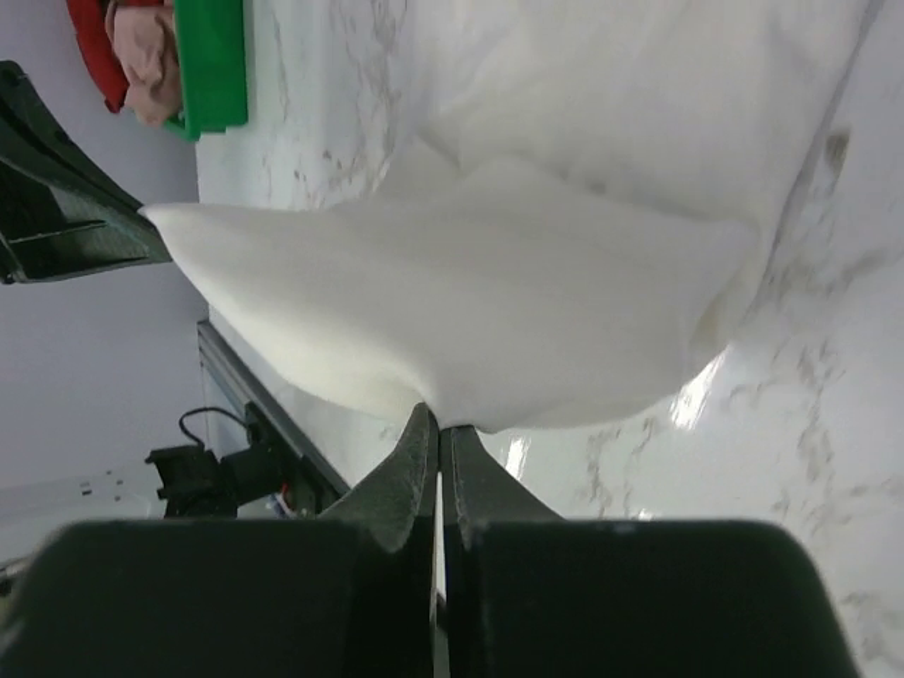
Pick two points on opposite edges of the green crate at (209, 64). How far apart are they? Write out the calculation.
True span ≈ 6.0 cm
Opposite edges: (181, 70), (246, 70)
Apparent span = 246 - 181 = 65 px
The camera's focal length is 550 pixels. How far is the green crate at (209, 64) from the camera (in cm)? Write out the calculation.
Depth = focal length · true span / apparent span = 550 · 6.0 / 65 = 50.8 cm
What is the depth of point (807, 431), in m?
0.21
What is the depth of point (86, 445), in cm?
84.0
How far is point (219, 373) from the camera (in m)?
0.82
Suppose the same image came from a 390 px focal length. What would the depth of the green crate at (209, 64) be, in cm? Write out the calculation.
Depth = focal length · true span / apparent span = 390 · 6.0 / 65 = 36.0 cm
